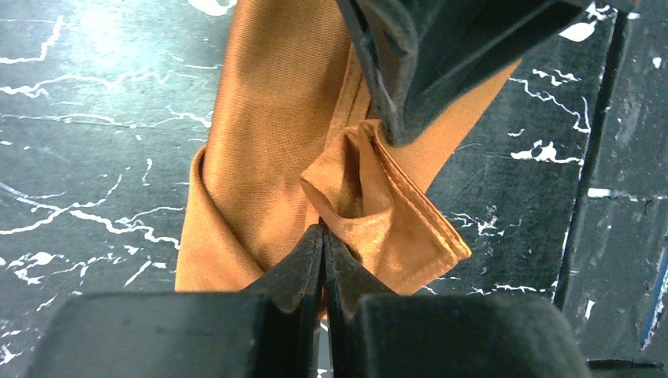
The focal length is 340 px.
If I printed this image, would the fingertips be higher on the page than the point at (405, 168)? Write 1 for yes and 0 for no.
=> 0
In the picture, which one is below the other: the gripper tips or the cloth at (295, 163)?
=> the gripper tips
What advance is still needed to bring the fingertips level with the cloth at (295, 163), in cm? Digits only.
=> 2.7
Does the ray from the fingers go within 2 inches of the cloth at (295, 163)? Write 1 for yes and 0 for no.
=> 1
